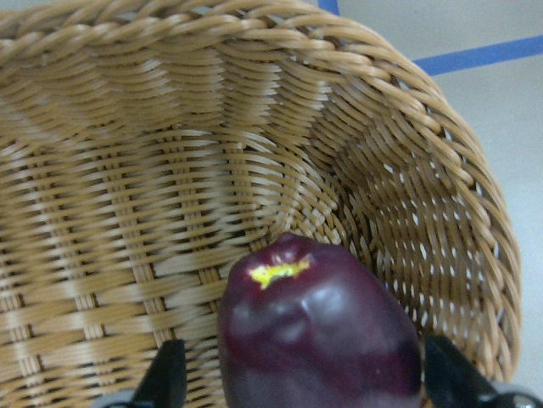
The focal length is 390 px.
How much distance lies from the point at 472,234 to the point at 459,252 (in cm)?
1.1

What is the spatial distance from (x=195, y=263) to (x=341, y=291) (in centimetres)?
8.2

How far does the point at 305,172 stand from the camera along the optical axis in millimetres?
205

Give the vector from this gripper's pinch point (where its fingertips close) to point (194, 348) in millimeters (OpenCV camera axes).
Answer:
(-52, 16, 41)

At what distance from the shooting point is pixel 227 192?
0.200 m

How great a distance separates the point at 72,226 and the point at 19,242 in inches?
1.01

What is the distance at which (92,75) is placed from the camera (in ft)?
0.500

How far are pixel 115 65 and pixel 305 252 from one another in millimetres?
103

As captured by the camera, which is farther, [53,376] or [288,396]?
[53,376]

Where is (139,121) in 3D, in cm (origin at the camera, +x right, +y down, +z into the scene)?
(-6.3, -3.9, 18.6)

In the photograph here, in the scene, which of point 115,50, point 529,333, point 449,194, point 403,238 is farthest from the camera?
point 529,333

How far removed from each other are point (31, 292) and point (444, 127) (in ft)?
0.657

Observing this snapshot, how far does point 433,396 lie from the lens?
13.8 cm

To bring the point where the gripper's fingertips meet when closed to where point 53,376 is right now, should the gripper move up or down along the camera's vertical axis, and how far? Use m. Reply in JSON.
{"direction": "down", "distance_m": 0.029}

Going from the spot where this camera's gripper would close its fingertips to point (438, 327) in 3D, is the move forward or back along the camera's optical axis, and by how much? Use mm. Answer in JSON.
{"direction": "forward", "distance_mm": 24}

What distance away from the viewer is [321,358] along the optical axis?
0.144 metres

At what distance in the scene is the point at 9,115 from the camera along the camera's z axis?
0.533ft

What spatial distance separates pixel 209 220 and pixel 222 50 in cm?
8.4

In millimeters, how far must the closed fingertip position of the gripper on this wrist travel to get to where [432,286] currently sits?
70

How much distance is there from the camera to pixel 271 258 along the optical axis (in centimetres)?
15.6

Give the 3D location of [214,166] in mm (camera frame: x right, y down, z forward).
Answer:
(-30, -19, 198)

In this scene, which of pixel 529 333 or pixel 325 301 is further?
pixel 529 333

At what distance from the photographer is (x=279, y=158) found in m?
0.202

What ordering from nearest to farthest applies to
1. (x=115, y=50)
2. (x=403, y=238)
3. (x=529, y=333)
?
1. (x=115, y=50)
2. (x=403, y=238)
3. (x=529, y=333)

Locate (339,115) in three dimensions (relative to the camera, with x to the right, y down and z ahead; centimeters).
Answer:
(2.9, -3.8, 17.1)

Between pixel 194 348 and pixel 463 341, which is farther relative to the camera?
pixel 194 348

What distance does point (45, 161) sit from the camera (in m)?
0.190
